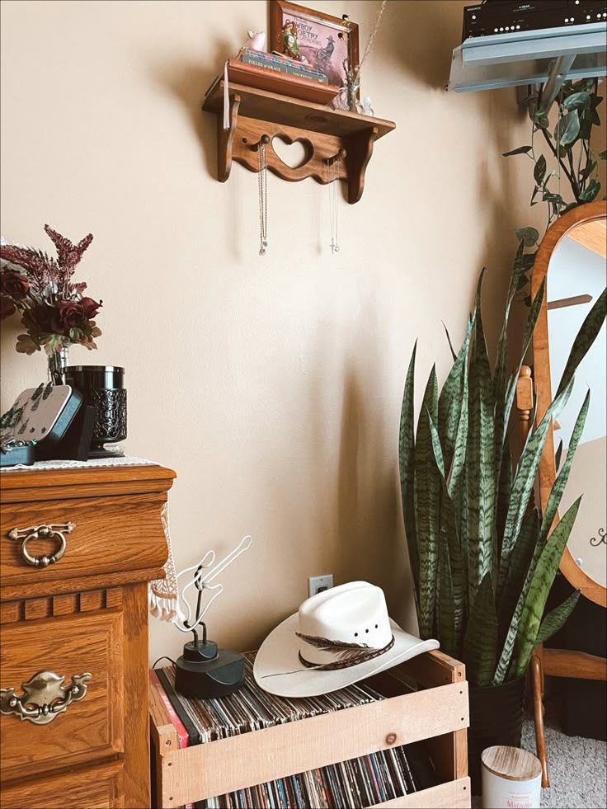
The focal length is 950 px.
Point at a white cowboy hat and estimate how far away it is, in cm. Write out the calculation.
Location: (334, 642)
Endpoints: (253, 670), (436, 641)
Span in pixels = √((436 − 253)² + (670 − 641)²) = 185 px
True span ≈ 37.2 cm
Depth = focal length × true span ÷ span in pixels = 950 × 37.2 ÷ 185 = 191.0 cm
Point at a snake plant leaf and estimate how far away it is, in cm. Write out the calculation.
Location: (481, 458)
Endpoints: (473, 601), (483, 270)
Span in pixels = √((483 − 473)² + (601 − 270)²) = 331 px
True span ≈ 72.3 cm
Depth = focal length × true span ÷ span in pixels = 950 × 72.3 ÷ 331 = 207.5 cm
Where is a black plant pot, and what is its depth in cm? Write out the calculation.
Location: (493, 722)
Endpoints: (472, 792), (513, 679)
Span in pixels = √((513 − 472)² + (792 − 679)²) = 120 px
True span ≈ 26.2 cm
Depth = focal length × true span ÷ span in pixels = 950 × 26.2 ÷ 120 = 207.4 cm
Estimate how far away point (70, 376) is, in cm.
174.8
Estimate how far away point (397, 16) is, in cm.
230.5
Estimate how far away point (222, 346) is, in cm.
208.0
